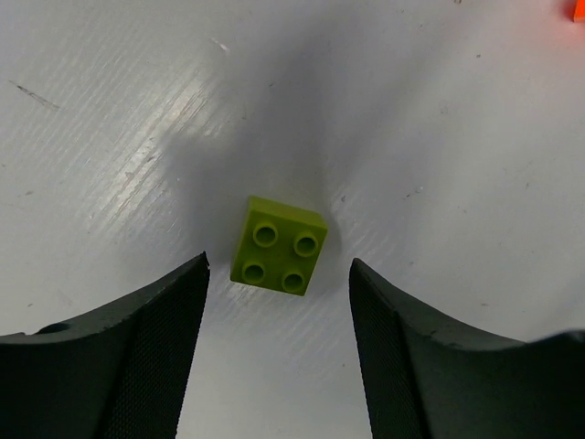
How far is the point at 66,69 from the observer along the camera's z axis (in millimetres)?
126

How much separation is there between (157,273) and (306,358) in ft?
0.279

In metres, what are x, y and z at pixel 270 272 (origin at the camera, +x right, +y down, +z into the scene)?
(-0.008, 0.020, 0.142)

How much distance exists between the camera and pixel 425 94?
0.475ft

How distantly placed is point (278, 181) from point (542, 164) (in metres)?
0.121

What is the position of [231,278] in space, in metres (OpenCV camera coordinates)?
(-0.024, 0.023, 0.143)

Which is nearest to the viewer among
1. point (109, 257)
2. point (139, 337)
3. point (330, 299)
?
point (139, 337)

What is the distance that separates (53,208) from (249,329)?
9.9 cm

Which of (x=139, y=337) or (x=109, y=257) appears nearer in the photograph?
(x=139, y=337)

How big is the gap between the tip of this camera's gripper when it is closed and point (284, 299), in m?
0.027

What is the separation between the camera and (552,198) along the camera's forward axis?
0.168 metres

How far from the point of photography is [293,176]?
14.9 cm

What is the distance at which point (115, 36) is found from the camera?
0.125m

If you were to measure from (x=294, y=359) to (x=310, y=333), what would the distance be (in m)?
0.017

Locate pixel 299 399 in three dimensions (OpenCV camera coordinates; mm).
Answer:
(4, 95, 191)

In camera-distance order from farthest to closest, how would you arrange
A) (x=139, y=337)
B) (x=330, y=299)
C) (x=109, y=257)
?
(x=330, y=299), (x=109, y=257), (x=139, y=337)

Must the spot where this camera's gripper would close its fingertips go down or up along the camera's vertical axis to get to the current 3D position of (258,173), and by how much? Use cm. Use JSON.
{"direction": "up", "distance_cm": 3.8}

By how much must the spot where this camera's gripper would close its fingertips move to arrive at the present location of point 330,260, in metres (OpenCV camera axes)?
(0.024, 0.000, 0.015)

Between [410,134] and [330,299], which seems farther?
[330,299]

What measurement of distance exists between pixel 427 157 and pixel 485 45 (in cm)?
4.8

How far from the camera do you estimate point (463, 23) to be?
0.137 meters

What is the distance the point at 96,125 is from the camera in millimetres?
134

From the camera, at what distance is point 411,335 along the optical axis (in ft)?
0.243

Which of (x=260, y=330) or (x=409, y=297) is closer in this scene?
(x=409, y=297)

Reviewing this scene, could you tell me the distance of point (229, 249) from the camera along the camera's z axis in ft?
0.514

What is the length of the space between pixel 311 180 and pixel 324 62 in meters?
0.046

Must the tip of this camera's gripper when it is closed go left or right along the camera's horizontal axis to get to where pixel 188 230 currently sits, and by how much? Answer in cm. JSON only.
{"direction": "left", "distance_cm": 3.8}
